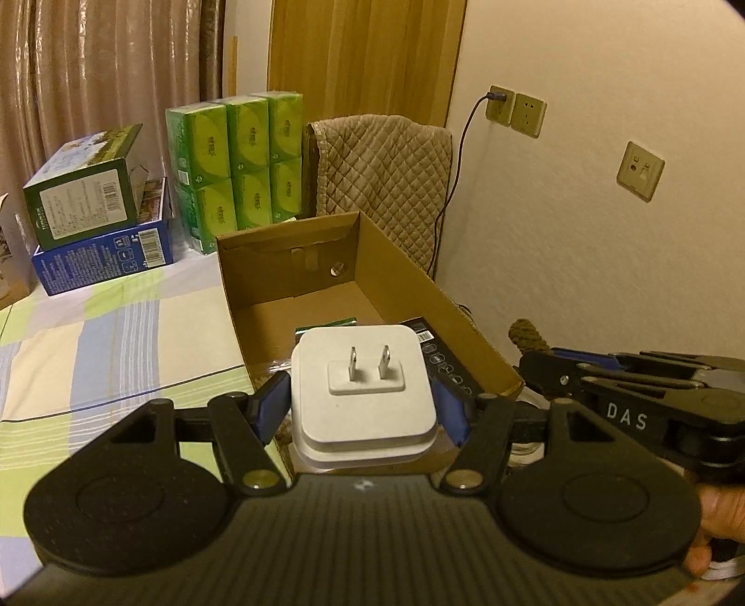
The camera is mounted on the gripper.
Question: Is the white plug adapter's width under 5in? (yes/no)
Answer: Yes

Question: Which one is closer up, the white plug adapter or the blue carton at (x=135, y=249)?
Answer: white plug adapter

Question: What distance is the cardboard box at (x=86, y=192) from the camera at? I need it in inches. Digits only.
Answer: 15.7

